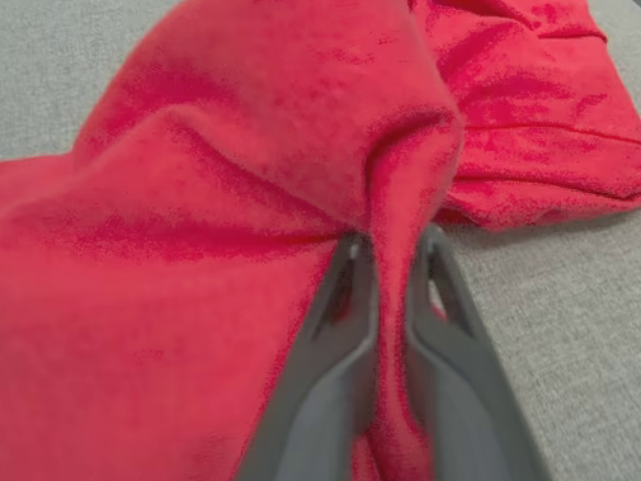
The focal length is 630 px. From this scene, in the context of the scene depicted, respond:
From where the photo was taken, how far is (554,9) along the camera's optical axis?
0.247 meters

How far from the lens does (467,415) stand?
69 millimetres

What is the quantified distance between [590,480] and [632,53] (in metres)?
0.199

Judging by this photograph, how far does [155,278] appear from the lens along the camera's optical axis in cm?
11.8

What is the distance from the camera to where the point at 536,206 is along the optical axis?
0.207 meters

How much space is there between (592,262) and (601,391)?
0.154 feet

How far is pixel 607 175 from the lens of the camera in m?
0.211

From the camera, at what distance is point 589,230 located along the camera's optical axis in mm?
223

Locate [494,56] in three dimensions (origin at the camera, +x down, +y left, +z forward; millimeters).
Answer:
(-68, -64, 222)

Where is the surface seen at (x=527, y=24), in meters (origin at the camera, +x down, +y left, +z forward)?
(-0.085, -0.082, 0.237)

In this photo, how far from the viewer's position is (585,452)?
7.13 inches

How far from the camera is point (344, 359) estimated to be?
78 millimetres

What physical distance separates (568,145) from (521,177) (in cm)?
2.2

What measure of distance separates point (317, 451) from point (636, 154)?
0.195 m

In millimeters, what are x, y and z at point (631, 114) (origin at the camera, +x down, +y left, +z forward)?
(-46, -114, 219)

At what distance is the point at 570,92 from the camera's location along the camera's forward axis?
0.712 feet
